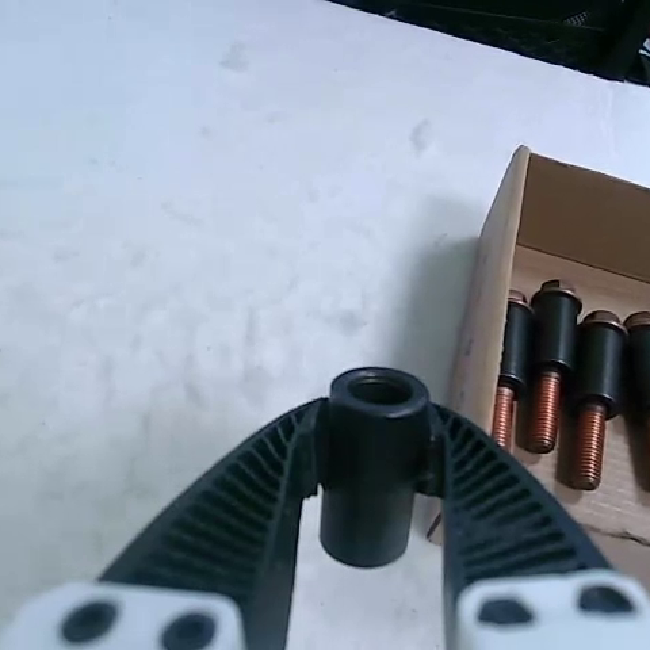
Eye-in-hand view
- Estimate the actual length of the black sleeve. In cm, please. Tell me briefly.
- Roughly 4.4 cm at its longest.
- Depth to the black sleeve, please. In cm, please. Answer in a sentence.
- The black sleeve sits about 12.4 cm away.
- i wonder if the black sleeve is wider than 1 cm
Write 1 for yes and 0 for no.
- 1
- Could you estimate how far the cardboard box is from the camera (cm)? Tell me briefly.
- 20.8 cm from the camera.
